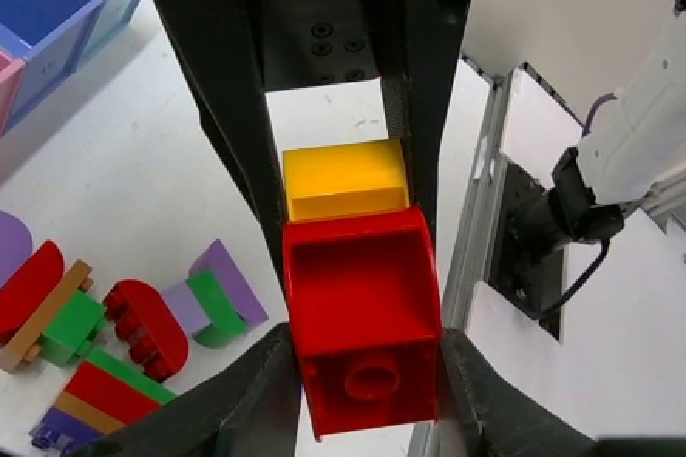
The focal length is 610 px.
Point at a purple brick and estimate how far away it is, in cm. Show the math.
Position in the image: (215, 260)
Edge pixels: (201, 255), (267, 315)
Span in pixels = √((267 - 201)² + (315 - 255)²) = 89 px
Physical span ≈ 5.9 cm
Distance from the camera = focal length · physical span / span in pixels = 610 · 5.9 / 89 = 40.4 cm
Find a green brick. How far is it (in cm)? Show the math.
Position in the image: (226, 328)
Edge pixels: (187, 281), (228, 343)
Span in pixels = √((228 - 187)² + (343 - 281)²) = 74 px
Physical span ≈ 4.8 cm
Distance from the camera = focal length · physical span / span in pixels = 610 · 4.8 / 74 = 39.6 cm
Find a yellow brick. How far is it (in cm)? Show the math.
Position in the image: (343, 181)
Edge pixels: (286, 187), (405, 173)
Span in pixels = √((405 - 286)² + (187 - 173)²) = 120 px
Physical span ≈ 3.0 cm
Distance from the camera = focal length · physical span / span in pixels = 610 · 3.0 / 120 = 15.2 cm
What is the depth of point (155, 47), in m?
0.48
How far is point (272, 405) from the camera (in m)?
0.11
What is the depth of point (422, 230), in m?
0.14
